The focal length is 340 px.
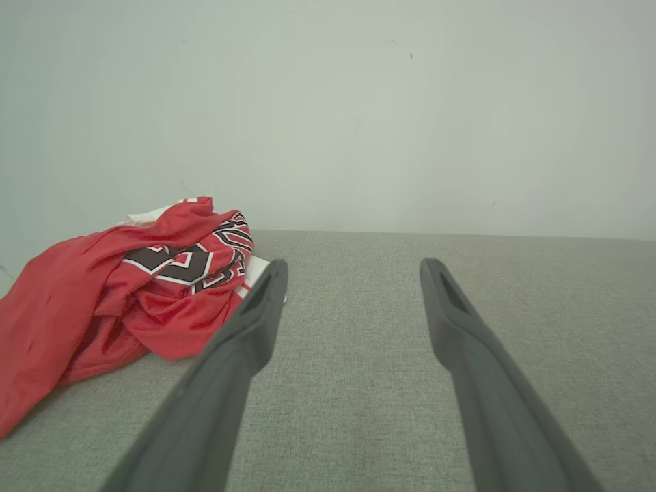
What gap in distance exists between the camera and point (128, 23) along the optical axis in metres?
0.544

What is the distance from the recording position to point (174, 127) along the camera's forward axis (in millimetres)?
601

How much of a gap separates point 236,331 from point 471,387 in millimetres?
56

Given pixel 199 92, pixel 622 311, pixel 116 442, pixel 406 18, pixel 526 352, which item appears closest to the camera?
pixel 116 442

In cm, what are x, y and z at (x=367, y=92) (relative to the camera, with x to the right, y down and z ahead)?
(6.7, -25.7, 56.0)

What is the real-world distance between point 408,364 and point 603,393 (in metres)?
0.143

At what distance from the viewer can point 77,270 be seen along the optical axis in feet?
0.808

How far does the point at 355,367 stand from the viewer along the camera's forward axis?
0.250 m

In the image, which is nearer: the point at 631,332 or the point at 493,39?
the point at 631,332

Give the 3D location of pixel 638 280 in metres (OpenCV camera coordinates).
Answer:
(0.354, 0.039, 0.342)

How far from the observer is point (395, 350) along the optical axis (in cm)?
26.0

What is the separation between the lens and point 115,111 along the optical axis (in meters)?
0.596

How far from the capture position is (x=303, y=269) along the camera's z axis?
14.88 inches

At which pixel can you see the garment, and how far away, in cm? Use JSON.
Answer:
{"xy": [83, 307], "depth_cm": 24.2}

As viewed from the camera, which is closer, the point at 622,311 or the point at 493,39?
the point at 622,311

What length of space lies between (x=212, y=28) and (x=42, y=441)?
0.576m

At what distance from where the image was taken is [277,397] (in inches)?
9.12

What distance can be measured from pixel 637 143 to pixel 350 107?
52.9 centimetres
